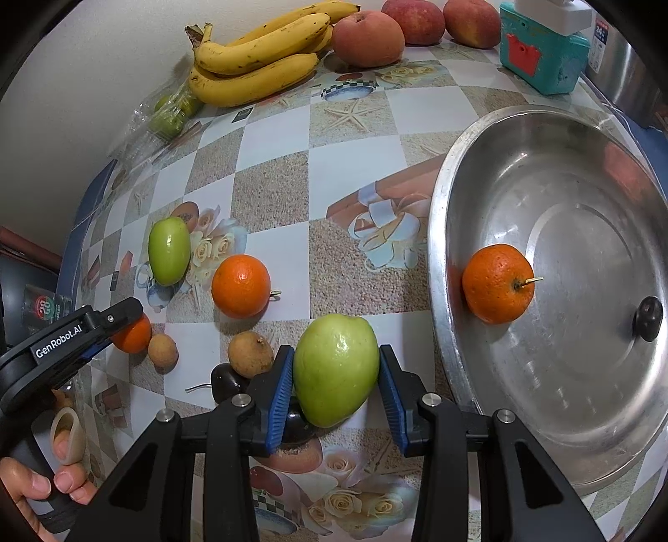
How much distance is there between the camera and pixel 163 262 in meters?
0.159

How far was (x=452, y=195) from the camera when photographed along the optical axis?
10.5cm

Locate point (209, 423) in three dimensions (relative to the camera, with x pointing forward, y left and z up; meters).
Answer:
(0.061, 0.036, -0.040)

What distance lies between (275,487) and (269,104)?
32.7 centimetres

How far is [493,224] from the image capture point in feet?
0.399

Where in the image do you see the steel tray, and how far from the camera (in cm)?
(442, 259), 9.9 cm

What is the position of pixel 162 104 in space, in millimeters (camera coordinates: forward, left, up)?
(266, 278, 298)

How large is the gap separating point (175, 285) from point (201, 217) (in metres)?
0.062

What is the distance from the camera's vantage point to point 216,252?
0.585 feet

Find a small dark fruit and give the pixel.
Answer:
[646, 317]

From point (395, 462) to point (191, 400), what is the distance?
0.146m

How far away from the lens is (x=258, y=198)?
17.6 centimetres

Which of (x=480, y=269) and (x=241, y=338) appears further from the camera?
(x=241, y=338)

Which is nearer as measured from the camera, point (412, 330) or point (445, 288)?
point (445, 288)

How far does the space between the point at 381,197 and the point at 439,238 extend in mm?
59

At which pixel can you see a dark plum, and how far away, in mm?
(223,380), 130 mm

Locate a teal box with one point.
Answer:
(538, 54)

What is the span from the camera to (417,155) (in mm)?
147

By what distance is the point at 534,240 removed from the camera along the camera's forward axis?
0.114 metres

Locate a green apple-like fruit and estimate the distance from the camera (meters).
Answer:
(336, 370), 0.097 meters

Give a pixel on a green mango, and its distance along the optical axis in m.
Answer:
(168, 249), 0.160 m

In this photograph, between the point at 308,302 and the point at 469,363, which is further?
the point at 308,302

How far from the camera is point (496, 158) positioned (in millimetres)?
115
